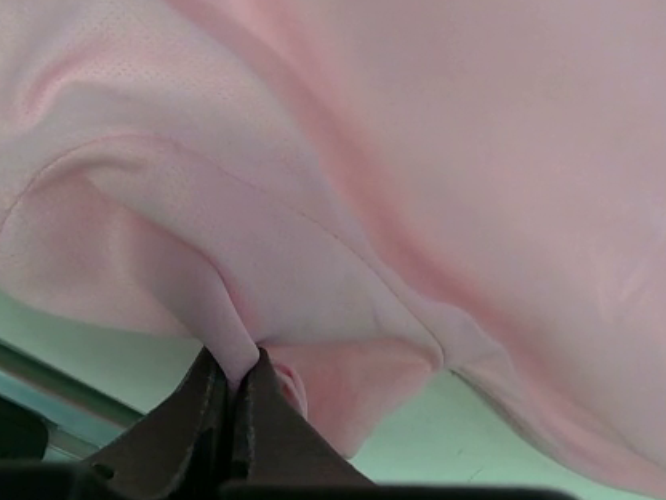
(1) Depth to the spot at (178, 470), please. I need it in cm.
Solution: It's about 7.3cm away.
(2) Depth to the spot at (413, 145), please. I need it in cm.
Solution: It's about 21.8cm away.
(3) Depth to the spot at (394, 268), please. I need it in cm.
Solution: It's about 22.3cm away.
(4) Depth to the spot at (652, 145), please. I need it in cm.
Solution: It's about 24.4cm away.
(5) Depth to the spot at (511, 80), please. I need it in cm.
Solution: It's about 22.1cm away.
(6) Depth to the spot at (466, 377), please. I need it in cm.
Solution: It's about 25.2cm away.
